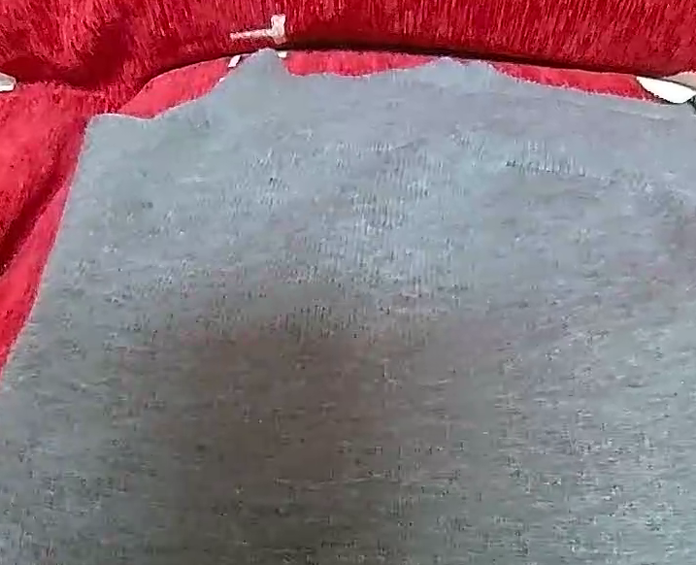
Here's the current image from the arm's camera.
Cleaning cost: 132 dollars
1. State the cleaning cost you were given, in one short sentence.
The cleaning cost is 132 dollars.
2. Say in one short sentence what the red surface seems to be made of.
It seems to be made of a soft, plush fabric.
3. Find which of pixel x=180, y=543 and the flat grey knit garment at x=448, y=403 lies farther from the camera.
the flat grey knit garment at x=448, y=403
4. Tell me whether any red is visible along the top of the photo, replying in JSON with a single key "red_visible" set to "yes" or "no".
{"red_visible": "yes"}
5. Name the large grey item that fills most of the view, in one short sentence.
It is a piece of cloth, possibly a garment, laid out flat.
